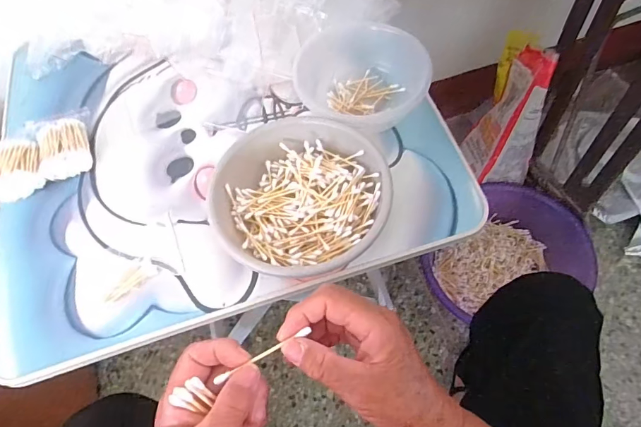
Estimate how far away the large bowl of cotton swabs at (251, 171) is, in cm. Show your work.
Edges: (208, 197), (392, 197)
Real span ≈ 20.7 cm
Apparent span = 392 − 208 = 184 px
Focal length ≈ 410 px
Distance from the camera = focal length × real span ÷ apparent span = 410 × 20.7 ÷ 184 = 46.1 cm
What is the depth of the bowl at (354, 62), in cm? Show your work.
Edges: (293, 77), (432, 77)
Real span ≈ 18.1 cm
Apparent span = 432 − 293 = 139 px
Distance from the camera = focal length × real span ÷ apparent span = 410 × 18.1 ÷ 139 = 53.4 cm
